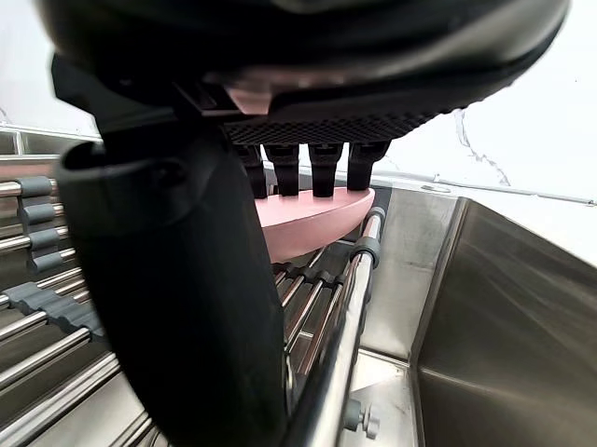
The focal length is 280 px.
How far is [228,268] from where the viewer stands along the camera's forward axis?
5.2cm

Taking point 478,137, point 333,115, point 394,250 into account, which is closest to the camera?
point 333,115

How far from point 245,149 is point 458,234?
23.5 centimetres

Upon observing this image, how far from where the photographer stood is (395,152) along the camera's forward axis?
1.393 feet

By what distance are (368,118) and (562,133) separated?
1.504 ft

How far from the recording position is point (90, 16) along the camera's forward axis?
3.8cm

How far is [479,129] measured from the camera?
15.42 inches

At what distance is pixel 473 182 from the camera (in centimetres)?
40.7

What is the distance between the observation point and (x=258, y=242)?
6.0 centimetres

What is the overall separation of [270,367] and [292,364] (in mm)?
43

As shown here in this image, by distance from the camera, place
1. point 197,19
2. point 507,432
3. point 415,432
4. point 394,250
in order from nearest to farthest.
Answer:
point 197,19
point 507,432
point 415,432
point 394,250

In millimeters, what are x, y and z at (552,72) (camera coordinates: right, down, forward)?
(322, -202, 357)

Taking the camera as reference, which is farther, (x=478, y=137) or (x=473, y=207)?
(x=478, y=137)

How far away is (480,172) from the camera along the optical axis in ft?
1.318

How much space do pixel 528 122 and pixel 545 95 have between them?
0.037 metres

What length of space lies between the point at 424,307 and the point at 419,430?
112 millimetres

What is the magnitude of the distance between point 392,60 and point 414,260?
0.909ft

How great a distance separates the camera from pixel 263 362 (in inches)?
2.36

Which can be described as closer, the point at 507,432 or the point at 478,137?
the point at 507,432

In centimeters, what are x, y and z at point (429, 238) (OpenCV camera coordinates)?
(12.8, 1.1, 28.6)

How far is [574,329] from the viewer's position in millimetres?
118

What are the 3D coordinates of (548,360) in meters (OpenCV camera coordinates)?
(0.116, 0.063, 0.131)

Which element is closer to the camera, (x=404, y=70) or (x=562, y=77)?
(x=404, y=70)
